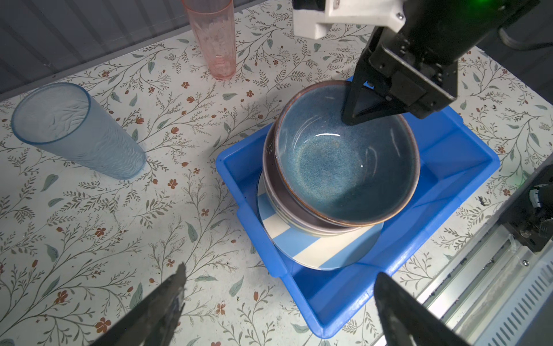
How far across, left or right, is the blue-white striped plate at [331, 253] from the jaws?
right by 3.2 inches
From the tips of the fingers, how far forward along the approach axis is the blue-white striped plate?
5.6 inches
